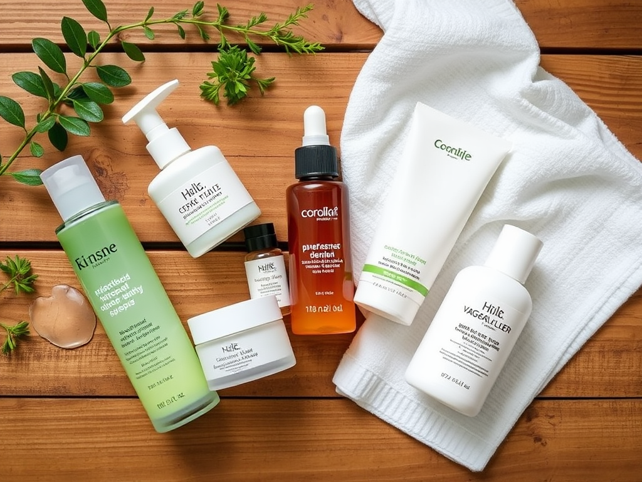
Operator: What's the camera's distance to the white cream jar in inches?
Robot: 19.1
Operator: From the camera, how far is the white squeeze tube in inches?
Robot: 19.6
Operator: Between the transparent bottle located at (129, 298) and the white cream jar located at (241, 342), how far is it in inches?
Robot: 2.9
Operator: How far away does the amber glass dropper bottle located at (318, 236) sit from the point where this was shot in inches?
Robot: 19.7
